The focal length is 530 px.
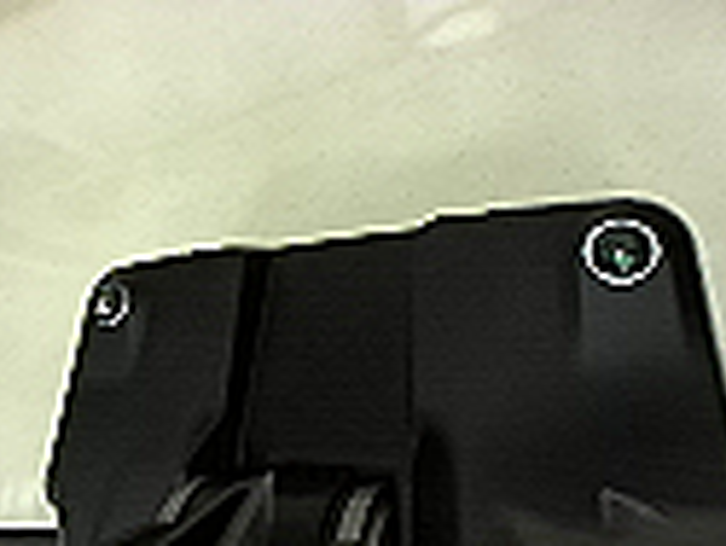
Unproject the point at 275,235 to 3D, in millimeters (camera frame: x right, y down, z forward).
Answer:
(-149, -65, 896)

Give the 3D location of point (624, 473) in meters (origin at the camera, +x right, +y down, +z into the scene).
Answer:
(0.190, 0.146, 0.383)

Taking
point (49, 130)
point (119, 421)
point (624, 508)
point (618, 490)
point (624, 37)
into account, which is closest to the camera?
point (624, 508)

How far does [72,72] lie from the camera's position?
119.9 centimetres

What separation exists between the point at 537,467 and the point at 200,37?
1026 millimetres

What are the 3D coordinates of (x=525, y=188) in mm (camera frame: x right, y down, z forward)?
(237, -123, 767)

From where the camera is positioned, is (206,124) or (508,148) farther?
(206,124)

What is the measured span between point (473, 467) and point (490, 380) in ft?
0.228

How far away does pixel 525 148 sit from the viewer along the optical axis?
0.780 metres

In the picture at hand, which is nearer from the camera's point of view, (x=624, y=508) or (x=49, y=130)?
(x=624, y=508)

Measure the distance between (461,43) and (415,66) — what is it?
0.268ft

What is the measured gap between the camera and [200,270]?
585 mm

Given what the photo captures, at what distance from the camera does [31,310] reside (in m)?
1.064

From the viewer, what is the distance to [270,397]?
53.0 centimetres

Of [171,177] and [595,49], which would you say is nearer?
[595,49]

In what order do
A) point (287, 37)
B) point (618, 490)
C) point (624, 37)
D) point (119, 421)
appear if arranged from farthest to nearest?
1. point (287, 37)
2. point (624, 37)
3. point (119, 421)
4. point (618, 490)

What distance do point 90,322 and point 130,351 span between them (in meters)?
0.079

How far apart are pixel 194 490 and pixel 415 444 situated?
189 mm

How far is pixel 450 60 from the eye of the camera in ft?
2.803

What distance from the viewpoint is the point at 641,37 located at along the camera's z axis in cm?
75.5

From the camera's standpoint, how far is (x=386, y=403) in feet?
1.572

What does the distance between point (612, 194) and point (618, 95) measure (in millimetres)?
149

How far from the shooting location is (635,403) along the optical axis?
393 millimetres
